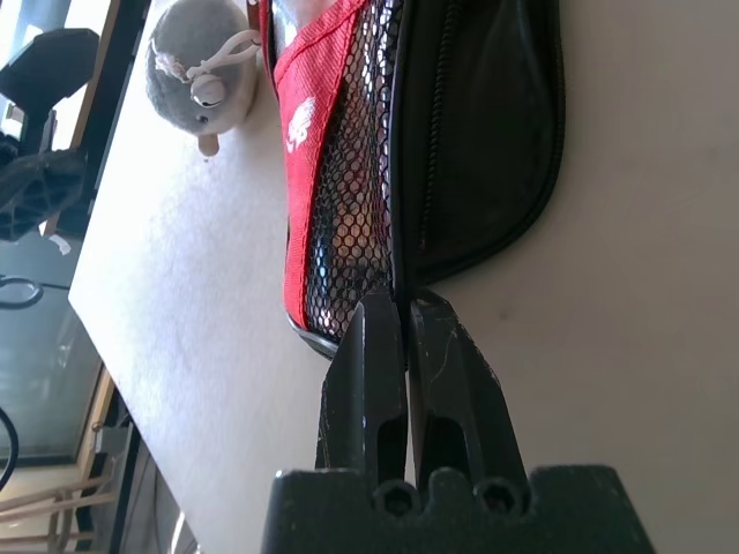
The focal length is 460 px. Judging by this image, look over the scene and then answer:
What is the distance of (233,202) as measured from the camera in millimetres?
313

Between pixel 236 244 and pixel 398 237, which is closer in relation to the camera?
pixel 398 237

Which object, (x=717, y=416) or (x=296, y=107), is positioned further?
(x=296, y=107)

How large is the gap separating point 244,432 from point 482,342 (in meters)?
0.15

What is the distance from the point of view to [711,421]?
9.7cm

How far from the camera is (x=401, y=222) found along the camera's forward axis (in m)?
0.12

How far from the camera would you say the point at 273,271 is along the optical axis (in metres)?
0.25

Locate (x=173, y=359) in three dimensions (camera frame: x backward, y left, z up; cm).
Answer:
(-32.5, 13.6, -6.0)

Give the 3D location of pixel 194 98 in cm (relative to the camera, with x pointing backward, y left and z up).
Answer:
(-26.9, 10.0, 10.6)

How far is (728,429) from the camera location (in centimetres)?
9.5

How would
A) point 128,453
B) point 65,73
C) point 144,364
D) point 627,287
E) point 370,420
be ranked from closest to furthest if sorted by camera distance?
point 370,420 < point 627,287 < point 65,73 < point 144,364 < point 128,453

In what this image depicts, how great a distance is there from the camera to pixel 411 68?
127 millimetres

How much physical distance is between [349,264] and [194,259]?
0.23m

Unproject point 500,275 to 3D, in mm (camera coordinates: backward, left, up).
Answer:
(-146, -44, 0)

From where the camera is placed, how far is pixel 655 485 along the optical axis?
0.10 metres

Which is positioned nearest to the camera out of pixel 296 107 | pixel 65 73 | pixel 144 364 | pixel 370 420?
pixel 370 420

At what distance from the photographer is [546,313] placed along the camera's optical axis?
0.430 feet

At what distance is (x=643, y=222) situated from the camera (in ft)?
0.39

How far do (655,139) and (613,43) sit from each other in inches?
1.49

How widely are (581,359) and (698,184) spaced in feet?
0.17

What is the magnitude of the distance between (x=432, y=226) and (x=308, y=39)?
0.304ft

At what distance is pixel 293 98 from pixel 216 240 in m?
0.17

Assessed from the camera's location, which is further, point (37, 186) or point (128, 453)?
point (128, 453)
